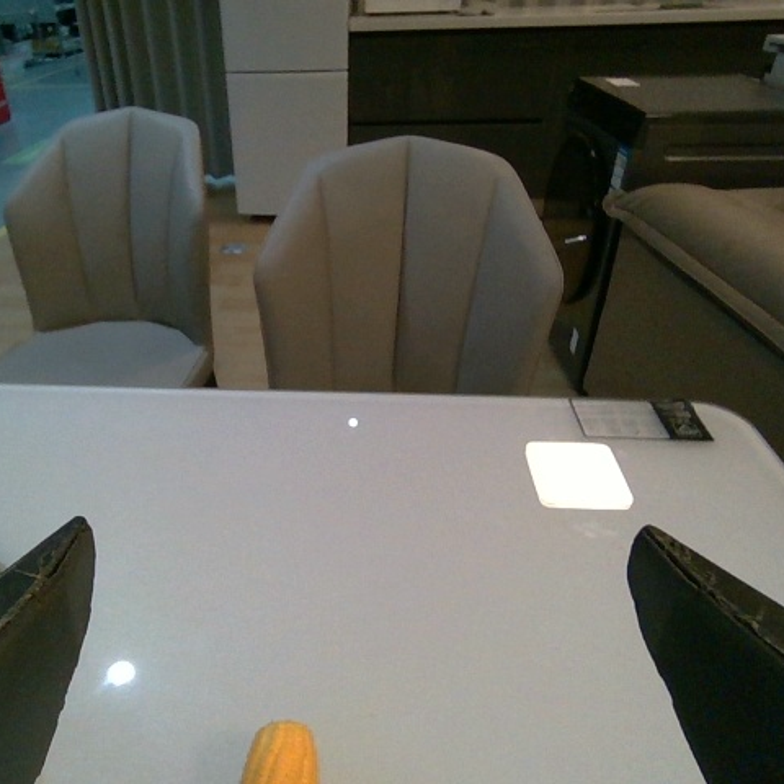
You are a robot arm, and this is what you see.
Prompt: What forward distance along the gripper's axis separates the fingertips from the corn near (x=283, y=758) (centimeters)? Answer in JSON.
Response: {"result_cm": 14}

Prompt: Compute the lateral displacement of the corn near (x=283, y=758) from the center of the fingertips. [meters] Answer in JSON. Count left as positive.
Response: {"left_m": 0.02}

